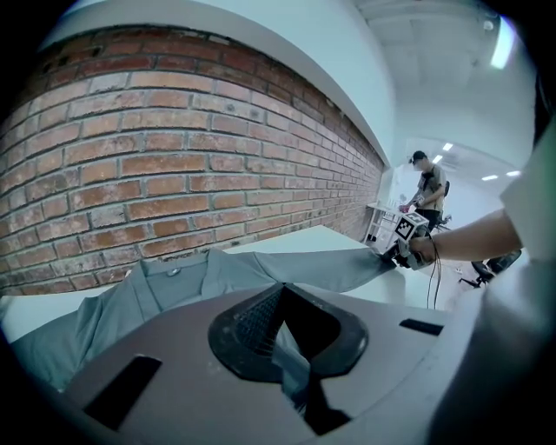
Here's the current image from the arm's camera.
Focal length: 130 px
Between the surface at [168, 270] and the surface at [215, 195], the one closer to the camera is the surface at [168, 270].
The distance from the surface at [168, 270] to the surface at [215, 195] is 251 millimetres.
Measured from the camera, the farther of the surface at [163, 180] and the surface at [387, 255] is the surface at [387, 255].
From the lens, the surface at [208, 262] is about 315 millimetres away.
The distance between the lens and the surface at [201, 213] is 368 millimetres.
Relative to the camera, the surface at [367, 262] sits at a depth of 387 millimetres.
